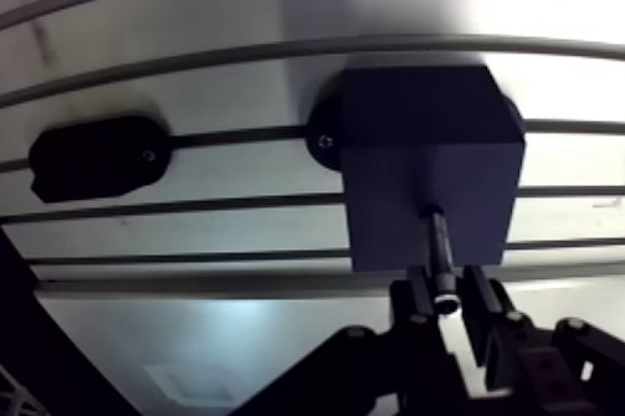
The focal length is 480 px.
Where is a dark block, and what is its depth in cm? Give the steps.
Location: (431, 138)
Opposite edges: (342, 170), (521, 163)
Apparent size = √((521 - 342)² + (170 - 163)²) = 179 px
True size ≈ 7.3 cm
Distance = focal length × true size / apparent size = 480 × 7.3 / 179 = 19.6 cm
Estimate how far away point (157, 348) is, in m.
0.403
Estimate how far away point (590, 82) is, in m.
0.230
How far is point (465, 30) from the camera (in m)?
0.213
